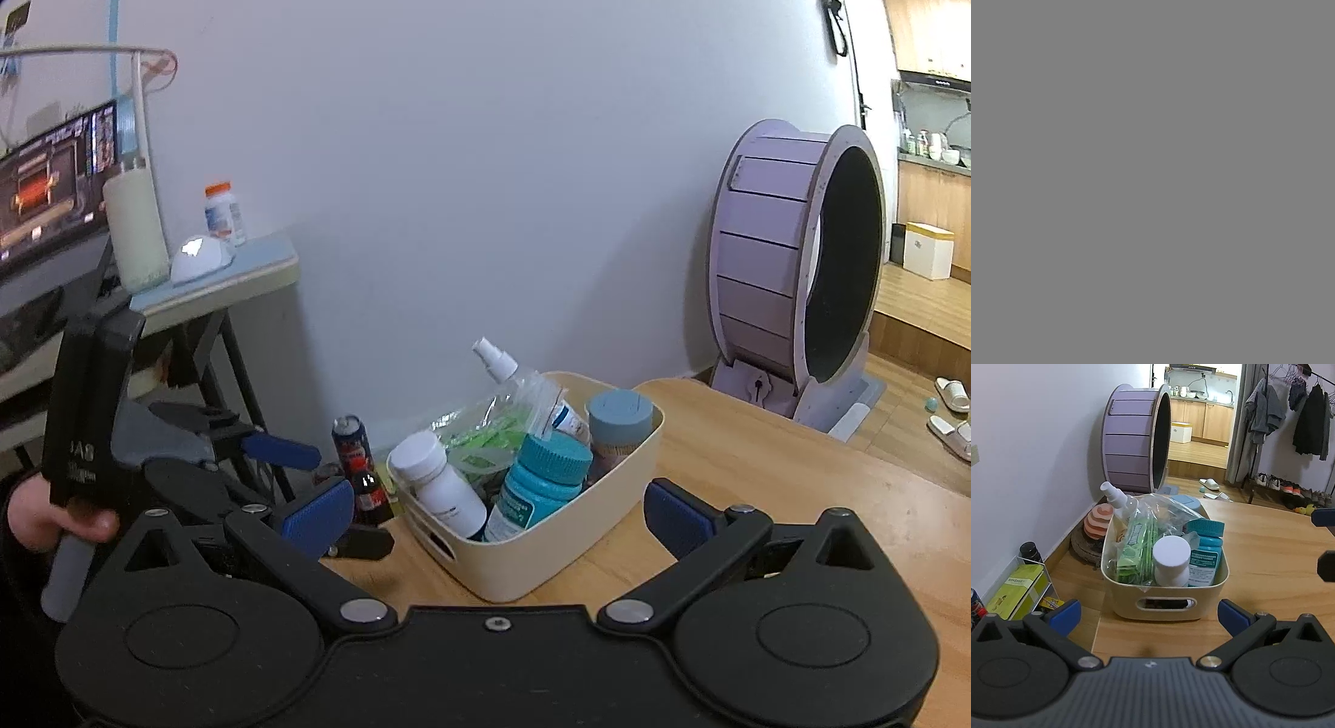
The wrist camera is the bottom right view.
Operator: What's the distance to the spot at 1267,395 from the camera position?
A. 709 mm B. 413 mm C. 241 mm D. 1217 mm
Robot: D
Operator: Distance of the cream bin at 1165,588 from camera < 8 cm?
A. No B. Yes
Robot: A
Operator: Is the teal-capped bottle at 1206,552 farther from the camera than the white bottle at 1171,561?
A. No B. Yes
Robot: B
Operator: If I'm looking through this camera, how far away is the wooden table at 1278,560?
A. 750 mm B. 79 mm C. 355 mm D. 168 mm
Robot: C
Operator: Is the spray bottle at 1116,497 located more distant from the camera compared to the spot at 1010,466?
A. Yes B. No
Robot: B
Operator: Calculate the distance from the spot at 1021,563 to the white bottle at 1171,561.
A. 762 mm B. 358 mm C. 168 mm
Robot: A
